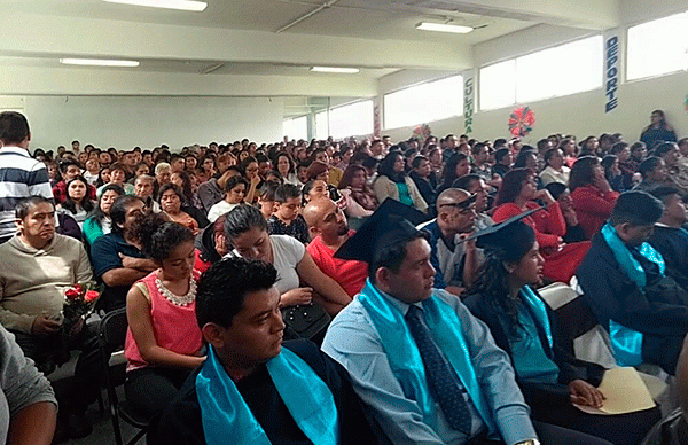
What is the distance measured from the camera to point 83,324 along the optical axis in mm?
2594

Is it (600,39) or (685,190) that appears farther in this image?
(600,39)

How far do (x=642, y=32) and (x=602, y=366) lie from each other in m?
8.18

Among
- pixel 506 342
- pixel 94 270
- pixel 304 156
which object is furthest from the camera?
pixel 304 156

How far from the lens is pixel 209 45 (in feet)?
28.6

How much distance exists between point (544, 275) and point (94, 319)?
8.85 ft

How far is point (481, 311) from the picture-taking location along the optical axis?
2.01 m

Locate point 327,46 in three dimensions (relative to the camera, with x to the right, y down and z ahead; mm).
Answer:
(-307, -3252, 9781)

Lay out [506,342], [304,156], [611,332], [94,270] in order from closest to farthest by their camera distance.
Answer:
[506,342] < [611,332] < [94,270] < [304,156]

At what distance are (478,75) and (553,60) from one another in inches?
76.0

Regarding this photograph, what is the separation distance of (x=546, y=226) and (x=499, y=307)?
2007 millimetres

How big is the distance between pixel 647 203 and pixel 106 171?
5.18m

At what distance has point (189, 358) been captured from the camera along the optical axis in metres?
2.07

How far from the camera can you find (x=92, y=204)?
466 cm

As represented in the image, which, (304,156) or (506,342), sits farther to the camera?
(304,156)

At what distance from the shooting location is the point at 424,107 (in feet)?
46.8

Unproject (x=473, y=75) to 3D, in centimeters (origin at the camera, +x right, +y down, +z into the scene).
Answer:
(291, -333, 1196)

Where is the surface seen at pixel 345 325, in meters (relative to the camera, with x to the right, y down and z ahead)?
(0.01, 0.33, 1.71)

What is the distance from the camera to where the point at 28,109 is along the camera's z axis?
46.0 feet

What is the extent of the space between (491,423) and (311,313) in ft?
3.29

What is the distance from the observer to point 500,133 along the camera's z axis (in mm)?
11516

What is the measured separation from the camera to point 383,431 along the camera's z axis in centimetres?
158

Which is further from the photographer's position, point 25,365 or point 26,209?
point 26,209
